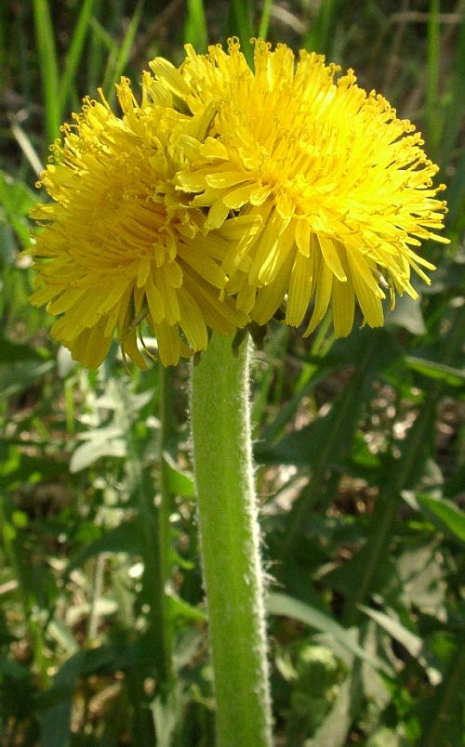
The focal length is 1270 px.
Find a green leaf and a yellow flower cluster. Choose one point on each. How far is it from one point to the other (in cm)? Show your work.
Green leaf: pixel (320, 624), depth ~ 21.6 cm
Yellow flower cluster: pixel (230, 203), depth ~ 16.0 cm
Offset in the image plane ~ 6.6 cm
Depth offset = 21.6 - 16.0 = 5.6 cm
Straight-line distance = sqrt(offset in the image plane**2 + depth offset**2) = sqrt(6.6**2 + 5.6**2) = 8.7 cm
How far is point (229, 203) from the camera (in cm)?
16.0
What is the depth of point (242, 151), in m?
0.165
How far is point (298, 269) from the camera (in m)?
0.163
